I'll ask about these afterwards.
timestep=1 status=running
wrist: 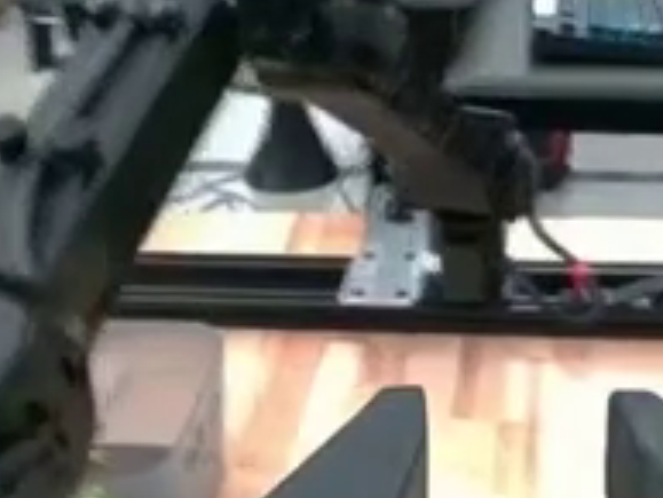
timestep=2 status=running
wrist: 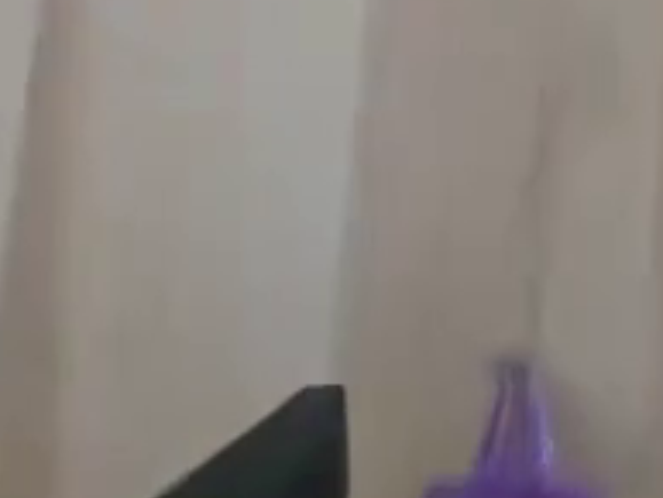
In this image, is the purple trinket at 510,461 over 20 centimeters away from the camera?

No.

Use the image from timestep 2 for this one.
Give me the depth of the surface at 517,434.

15.2 centimeters.

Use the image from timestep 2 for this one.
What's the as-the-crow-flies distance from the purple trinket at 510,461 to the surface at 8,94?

8.7 centimeters.

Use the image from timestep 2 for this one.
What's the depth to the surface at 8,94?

16.0 centimeters.

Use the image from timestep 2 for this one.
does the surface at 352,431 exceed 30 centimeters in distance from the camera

No.

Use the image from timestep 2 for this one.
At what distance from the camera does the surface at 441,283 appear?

15.5 centimeters.

